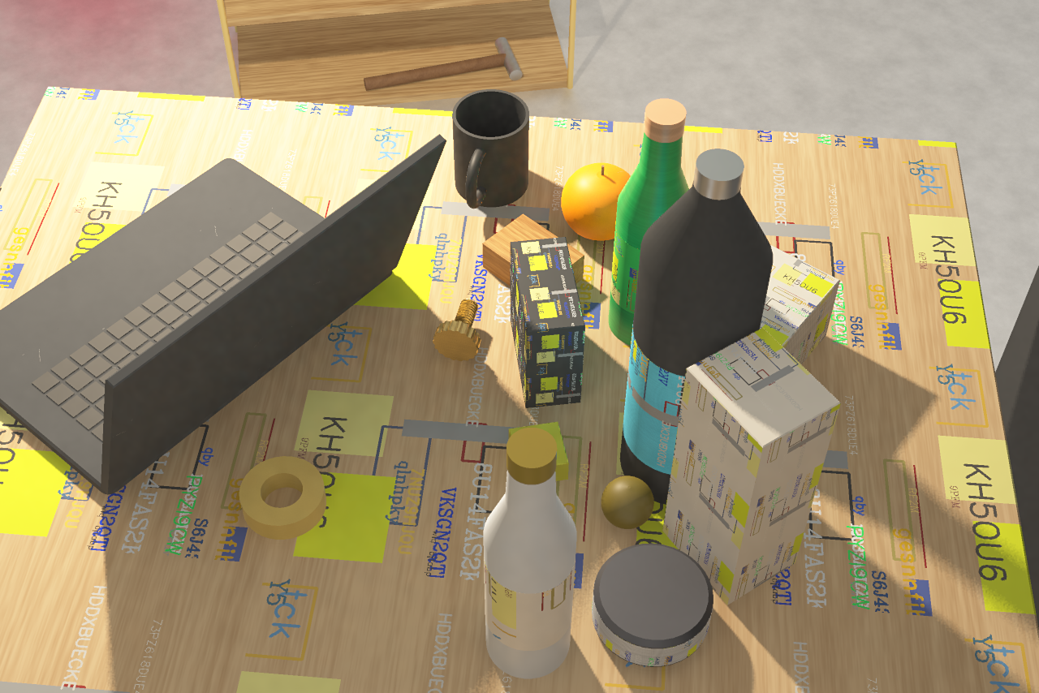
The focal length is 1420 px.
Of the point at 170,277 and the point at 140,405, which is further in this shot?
the point at 170,277

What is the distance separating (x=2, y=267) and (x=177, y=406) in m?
0.31

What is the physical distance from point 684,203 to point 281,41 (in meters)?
2.17

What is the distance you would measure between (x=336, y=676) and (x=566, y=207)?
467 mm

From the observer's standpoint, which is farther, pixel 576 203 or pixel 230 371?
pixel 576 203

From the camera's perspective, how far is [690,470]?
990 mm

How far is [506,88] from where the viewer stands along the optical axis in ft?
9.32

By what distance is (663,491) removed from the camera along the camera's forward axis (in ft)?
3.54

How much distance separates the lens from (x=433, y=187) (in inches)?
52.09

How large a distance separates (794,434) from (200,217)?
61.9cm

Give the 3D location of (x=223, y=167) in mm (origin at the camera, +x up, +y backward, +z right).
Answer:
(166, -1321, -275)

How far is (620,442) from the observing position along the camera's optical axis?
1131 millimetres

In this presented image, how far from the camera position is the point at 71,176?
1.33 meters

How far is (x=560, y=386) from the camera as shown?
1137 millimetres

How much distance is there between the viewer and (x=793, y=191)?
1321mm

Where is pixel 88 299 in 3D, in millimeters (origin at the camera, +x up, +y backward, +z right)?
(41, -1213, -368)

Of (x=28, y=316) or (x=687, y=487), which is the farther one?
(x=28, y=316)
